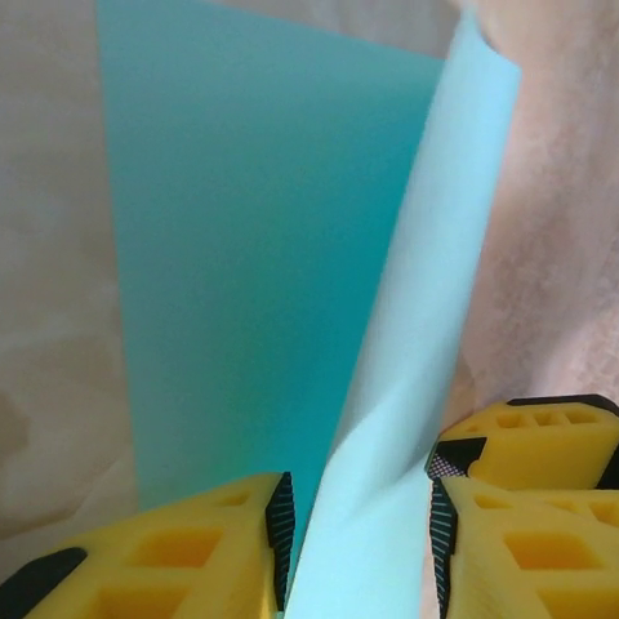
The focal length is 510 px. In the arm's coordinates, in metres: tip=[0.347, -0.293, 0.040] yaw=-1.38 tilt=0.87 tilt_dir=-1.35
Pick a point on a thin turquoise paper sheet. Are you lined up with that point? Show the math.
Thin turquoise paper sheet: pixel (363, 551)
Where the gripper would land if it went straight down: (278, 444)
Offset right in the image ≈ 0.028 m
Offset up in the image ≈ -0.055 m
Image right, in the arm's axes = (cos(yaw), sin(yaw)) = (cos(-1.38), sin(-1.38)) = (0.190, -0.982)
Image up, in the arm's axes = (-sin(yaw), cos(yaw)) = (0.982, 0.190)
Move = offset right × image right + offset up × image up = 0.028 × (0.190, -0.982) + (-0.055) × (0.982, 0.190) = (-0.049, -0.038) m
Target = tip + move = (0.347, -0.293) + (-0.049, -0.038) = (0.298, -0.331) m
Distance to move = √((-0.049)² + (-0.038)²) = 0.062 m
Lined up (within 0.02 m)? 0.062 ≥ 0.02, so no
